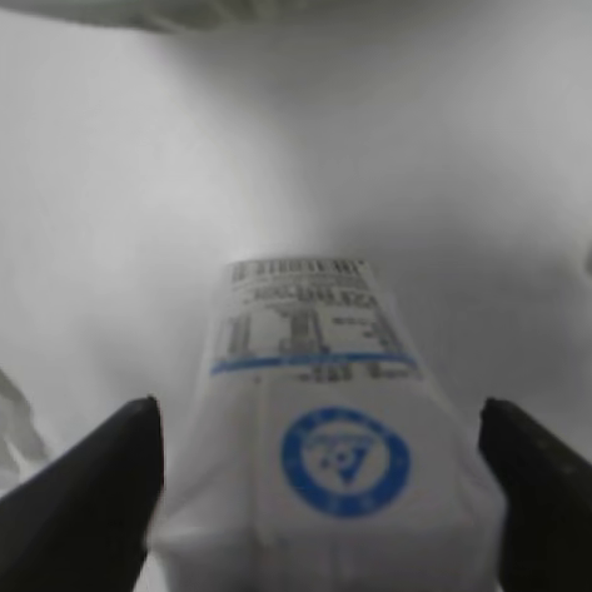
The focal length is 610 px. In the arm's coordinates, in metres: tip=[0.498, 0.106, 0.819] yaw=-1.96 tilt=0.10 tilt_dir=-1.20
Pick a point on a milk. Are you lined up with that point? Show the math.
Milk: at (326, 426)
Spot straight below the gripper: (304, 338)
Gap right in the picture ≈ -0.003 m
Gap up in the picture ≈ 0.028 m (measured in the arm's xy plane; from this camera angle, the point appears below the landing spot)
Picture right, in the arm's axes = (cos(yaw), sin(yaw)) = (cos(-1.96), sin(-1.96)) = (-0.379, -0.925)
Picture up, in the arm's axes = (-sin(yaw), cos(yaw)) = (0.925, -0.379)
Move = gap right * picture right + gap up * picture up = -0.003 * (-0.379, -0.925) + 0.028 * (0.925, -0.379) = (0.027, -0.008) m
New position = tip + move = (0.498, 0.106) + (0.027, -0.008) = (0.525, 0.098) m
Distance to move = sqrt(0.027^2 + (-0.008)^2) = 0.028 m
Lined up (within 0.02 m)? 0.028 >= 0.02, so no
